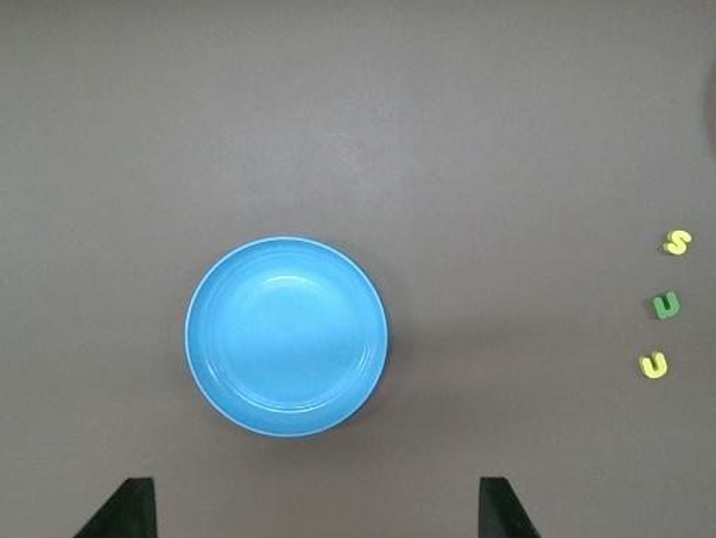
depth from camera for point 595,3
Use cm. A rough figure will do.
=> approx. 54 centimeters
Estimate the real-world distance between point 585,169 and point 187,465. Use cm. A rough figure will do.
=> approx. 51 centimeters
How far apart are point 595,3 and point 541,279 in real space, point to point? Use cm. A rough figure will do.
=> approx. 27 centimeters
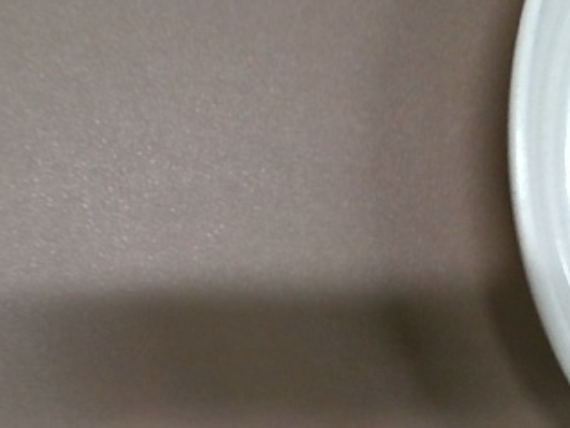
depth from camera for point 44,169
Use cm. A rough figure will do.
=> approx. 15 centimeters
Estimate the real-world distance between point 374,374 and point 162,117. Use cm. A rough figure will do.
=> approx. 7 centimeters
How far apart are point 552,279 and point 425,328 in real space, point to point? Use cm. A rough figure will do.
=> approx. 3 centimeters
